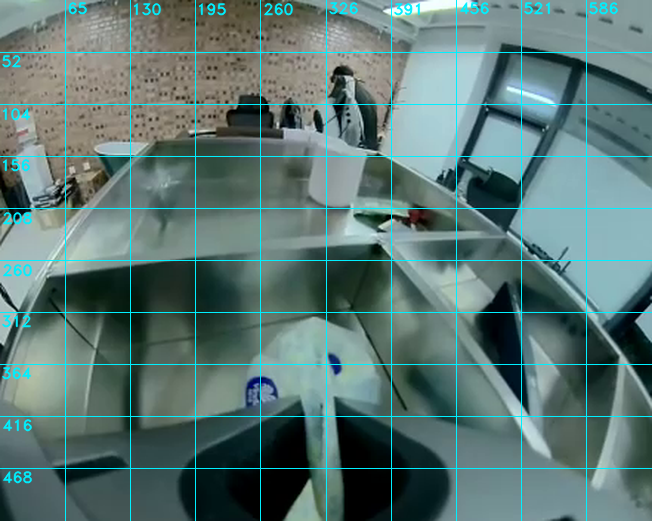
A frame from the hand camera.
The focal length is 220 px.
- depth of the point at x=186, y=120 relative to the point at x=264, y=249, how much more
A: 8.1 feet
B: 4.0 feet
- A
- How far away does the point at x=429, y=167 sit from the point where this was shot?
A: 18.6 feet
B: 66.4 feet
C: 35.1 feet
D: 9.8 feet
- D
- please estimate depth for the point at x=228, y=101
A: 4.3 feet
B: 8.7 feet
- B
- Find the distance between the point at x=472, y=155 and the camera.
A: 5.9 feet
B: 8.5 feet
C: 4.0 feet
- B
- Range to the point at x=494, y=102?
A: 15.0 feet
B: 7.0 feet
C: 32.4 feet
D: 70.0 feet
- B
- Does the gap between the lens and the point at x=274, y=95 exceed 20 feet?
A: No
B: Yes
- A
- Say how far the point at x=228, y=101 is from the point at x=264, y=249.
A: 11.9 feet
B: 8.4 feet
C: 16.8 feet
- A
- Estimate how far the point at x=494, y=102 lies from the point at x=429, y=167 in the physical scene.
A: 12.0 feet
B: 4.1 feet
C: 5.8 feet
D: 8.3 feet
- B
